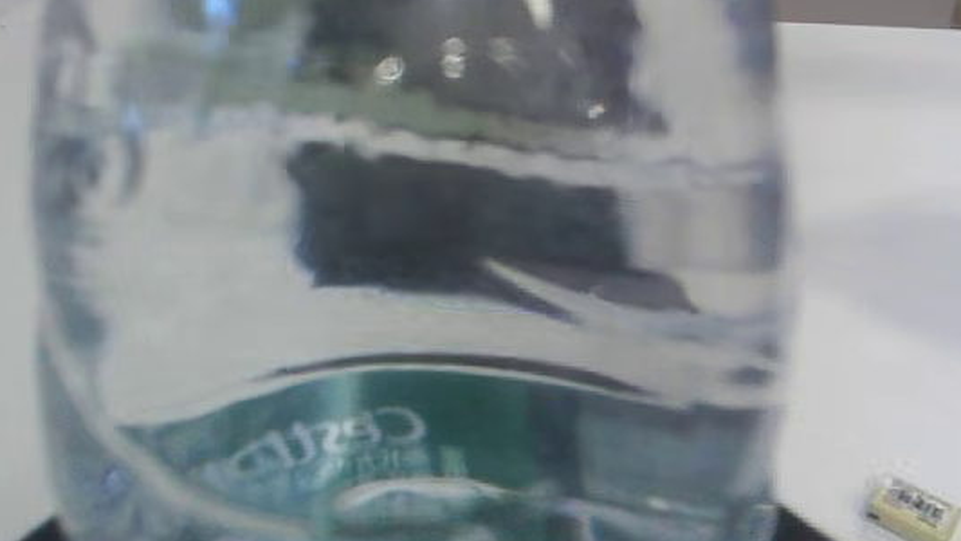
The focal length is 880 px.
[request] Looking at the picture, what's the actual width of the eraser at (x=911, y=511), in centimetres? Format: JSON
[reply] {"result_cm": 2.2}
[request] What's the camera's distance to the eraser at (x=911, y=511), in centimetres? Format: JSON
[reply] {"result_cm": 39.2}
